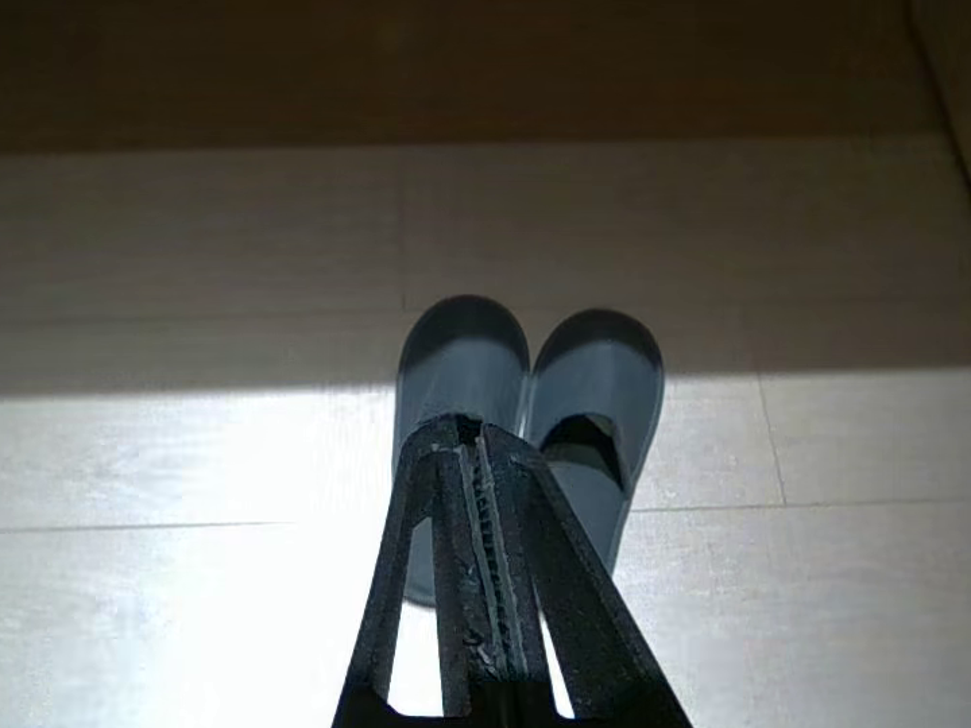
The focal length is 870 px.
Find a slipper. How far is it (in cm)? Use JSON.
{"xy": [598, 380], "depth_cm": 68.7}
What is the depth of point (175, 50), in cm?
89.4
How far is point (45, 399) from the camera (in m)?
0.748
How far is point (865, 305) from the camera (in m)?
0.789
